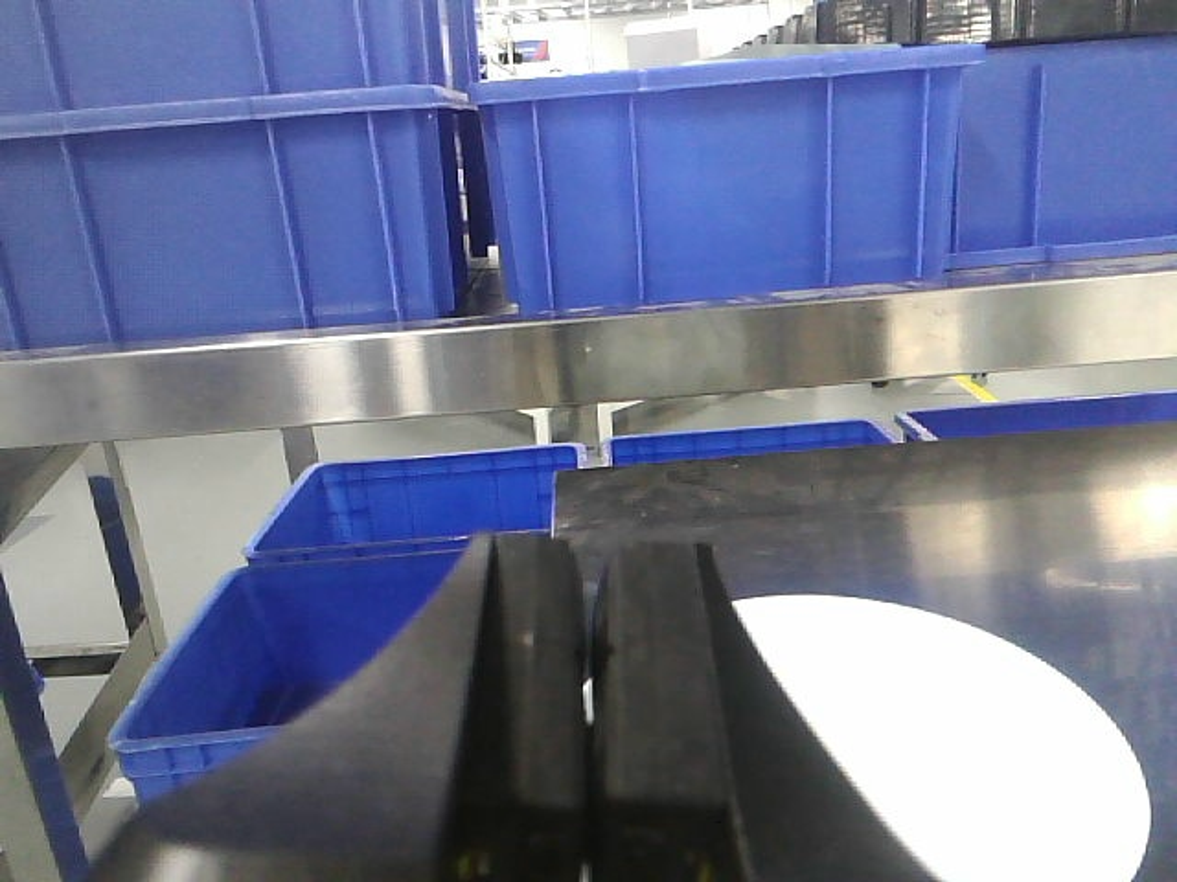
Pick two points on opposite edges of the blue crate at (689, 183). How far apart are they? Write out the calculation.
True size ≈ 32.4 cm
Opposite edges: (494, 200), (953, 160)
Apparent size = √((953 − 494)² + (200 − 160)²) = 461 px
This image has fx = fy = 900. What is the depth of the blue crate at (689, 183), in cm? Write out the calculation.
Depth = focal length × true size ÷ apparent size = 900 × 32.4 ÷ 461 = 63.3 cm
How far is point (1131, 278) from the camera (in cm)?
58.8
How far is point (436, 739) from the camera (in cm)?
7.1
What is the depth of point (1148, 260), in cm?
70.1
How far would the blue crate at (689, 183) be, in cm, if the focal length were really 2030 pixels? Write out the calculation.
Depth = focal length × true size ÷ apparent size = 2030 × 32.4 ÷ 461 = 142.7 cm
